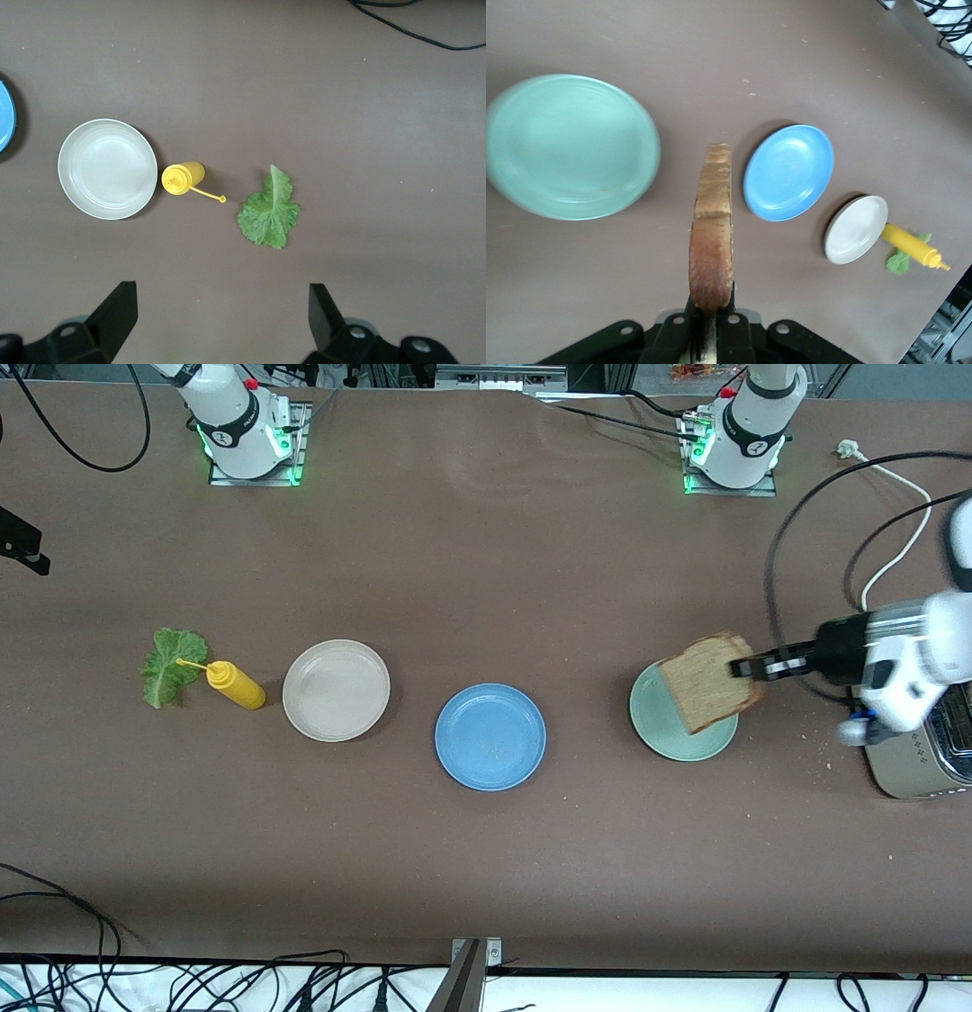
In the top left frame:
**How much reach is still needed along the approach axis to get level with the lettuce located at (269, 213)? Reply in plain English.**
Around 410 mm forward.

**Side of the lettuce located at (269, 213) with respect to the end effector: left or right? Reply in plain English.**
Right.

